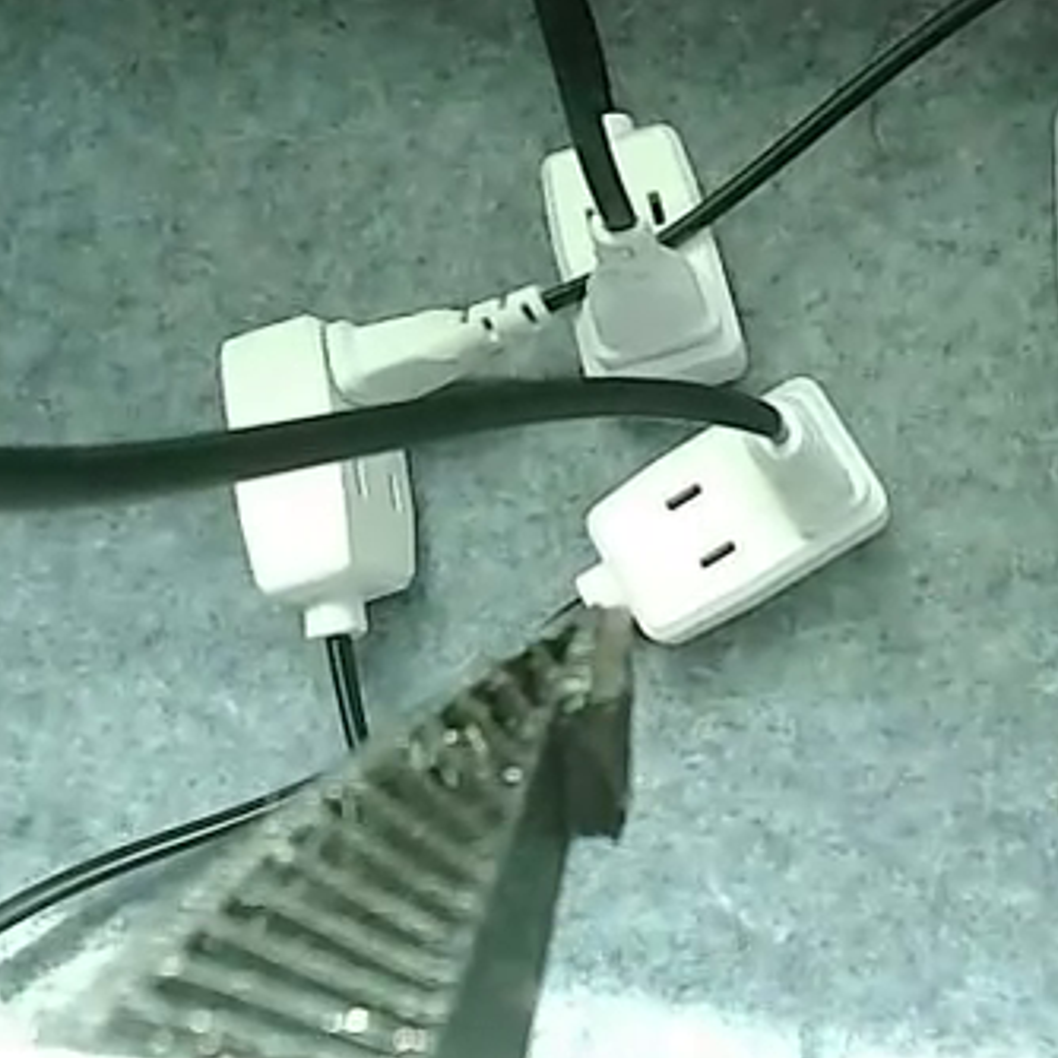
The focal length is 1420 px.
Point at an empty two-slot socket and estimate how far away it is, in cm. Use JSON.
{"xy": [730, 511], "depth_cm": 24.9}
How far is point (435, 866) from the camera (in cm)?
9.1
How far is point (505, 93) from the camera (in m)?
0.29
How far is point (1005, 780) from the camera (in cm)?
25.3
